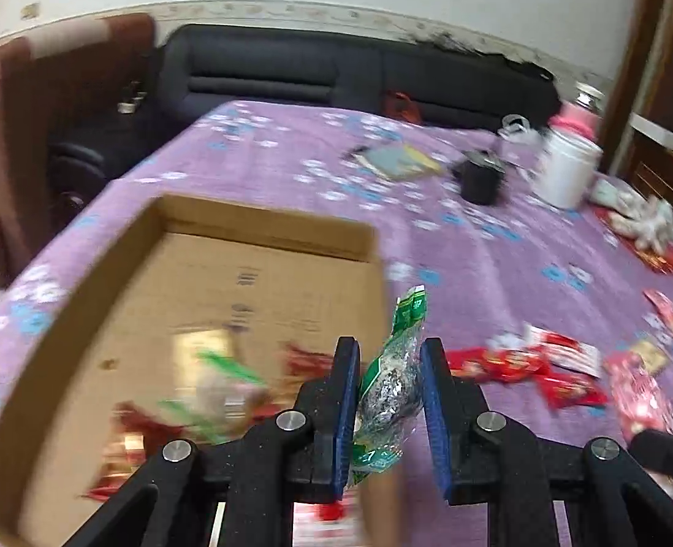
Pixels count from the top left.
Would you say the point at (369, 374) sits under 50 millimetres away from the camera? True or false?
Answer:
False.
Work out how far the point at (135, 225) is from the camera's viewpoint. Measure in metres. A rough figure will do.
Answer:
Approximately 0.28 metres.
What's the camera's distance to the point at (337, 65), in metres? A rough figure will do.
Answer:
Looks like 1.32 metres.
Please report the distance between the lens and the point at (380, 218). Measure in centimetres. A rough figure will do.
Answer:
Maybe 39 centimetres.
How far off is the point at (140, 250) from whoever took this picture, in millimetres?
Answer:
293 millimetres.
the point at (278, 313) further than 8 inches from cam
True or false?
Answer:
True.
